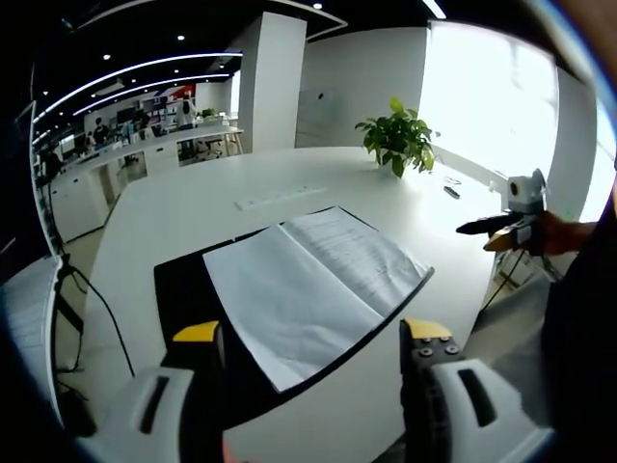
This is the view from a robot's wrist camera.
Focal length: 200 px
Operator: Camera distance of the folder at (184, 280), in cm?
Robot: 30.3
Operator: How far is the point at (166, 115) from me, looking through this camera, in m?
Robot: 3.125
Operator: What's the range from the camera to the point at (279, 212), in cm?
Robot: 51.9
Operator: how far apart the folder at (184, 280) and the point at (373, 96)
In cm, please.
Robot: 298.6
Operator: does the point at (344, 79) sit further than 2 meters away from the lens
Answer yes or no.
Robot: Yes
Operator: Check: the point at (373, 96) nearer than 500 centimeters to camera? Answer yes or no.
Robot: Yes
